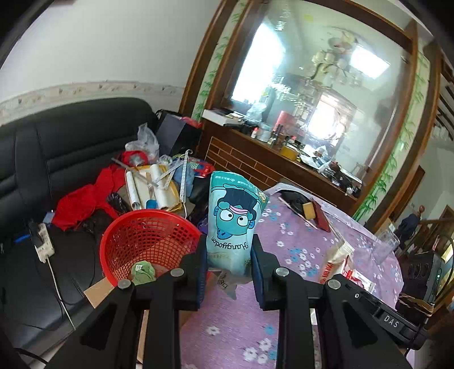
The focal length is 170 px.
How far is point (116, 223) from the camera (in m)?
0.28
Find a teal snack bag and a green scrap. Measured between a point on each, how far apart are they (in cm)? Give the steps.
Teal snack bag: pixel (233, 216), depth ≈ 10.3 cm
Green scrap: pixel (143, 272), depth ≈ 35.4 cm
Difference across the image ≈ 26.7 cm
Depth difference = 35.4 - 10.3 = 25.1 cm
Total distance = √(difference across the image² + depth difference²) = √(26.7² + 25.1²) = 36.6 cm
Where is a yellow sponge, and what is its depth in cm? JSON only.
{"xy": [309, 210], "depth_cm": 60.0}
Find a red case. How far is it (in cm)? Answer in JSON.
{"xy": [322, 216], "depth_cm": 63.8}
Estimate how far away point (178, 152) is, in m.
1.17
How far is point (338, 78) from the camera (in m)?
0.77
